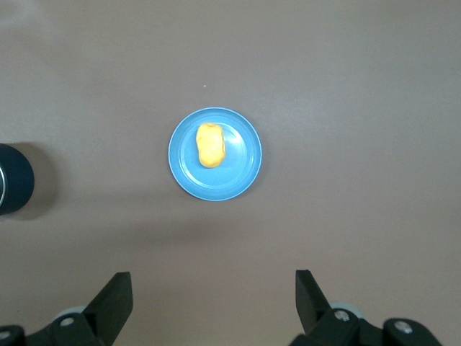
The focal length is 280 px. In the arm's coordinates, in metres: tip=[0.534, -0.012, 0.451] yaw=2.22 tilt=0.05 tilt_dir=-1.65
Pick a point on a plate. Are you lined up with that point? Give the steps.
Plate: pixel (221, 183)
Spot straight below the gripper: (232, 184)
Offset right in the image ~ -0.025 m
Offset up in the image ~ 0.002 m
Image right, in the arm's axes = (cos(yaw), sin(yaw)) = (cos(2.22), sin(2.22)) = (-0.605, 0.797)
Image up, in the arm's axes = (-sin(yaw), cos(yaw)) = (-0.797, -0.605)
Move = offset right * image right + offset up * image up = -0.025 * (-0.605, 0.797) + 0.002 * (-0.797, -0.605) = (0.014, -0.021) m
Goal = tip + move = (0.534, -0.012) + (0.014, -0.021) = (0.548, -0.033) m
Distance to move = sqrt(0.014**2 + (-0.021)**2) = 0.025 m
Lined up (within 0.02 m)? 0.025 >= 0.02, so no
